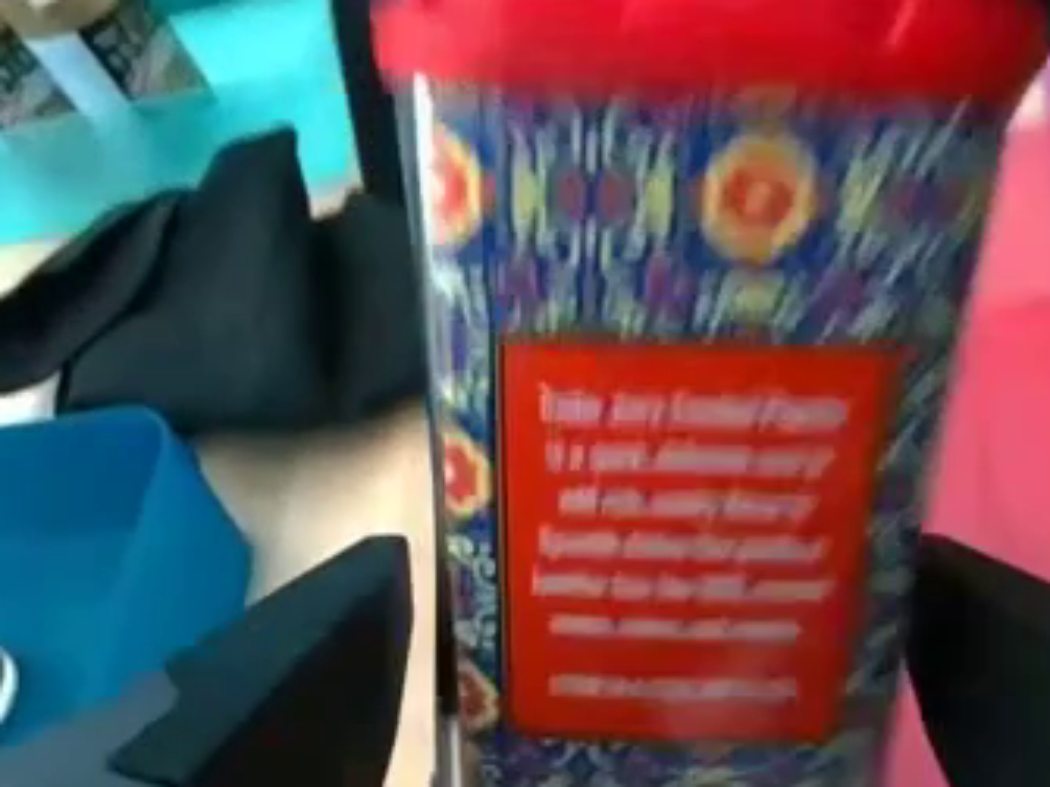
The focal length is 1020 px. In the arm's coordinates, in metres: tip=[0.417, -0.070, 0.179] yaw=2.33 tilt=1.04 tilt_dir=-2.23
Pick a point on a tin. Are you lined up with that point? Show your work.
Tin: at (687, 440)
Going straight down, the gripper lands at: (646, 593)
Gap right in the image ≈ 0.009 m
Gap up in the image ≈ -0.005 m (measured parallel to the ground, though from here the point appears above the landing spot)
Image right, in the arm's axes = (cos(yaw), sin(yaw)) = (cos(2.33), sin(2.33)) = (-0.688, 0.725)
Image up, in the arm's axes = (-sin(yaw), cos(yaw)) = (-0.725, -0.688)
Move = gap right · image right + gap up · image up = 0.009 · (-0.688, 0.725) + (-0.005) · (-0.725, -0.688) = (-0.003, 0.010) m
Target = tip + move = (0.417, -0.070) + (-0.003, 0.010) = (0.414, -0.060) m
Length of the move = √((-0.003)² + 0.010²) = 0.010 m
Lined up (within 0.02 m)? 0.010 < 0.02, so yes
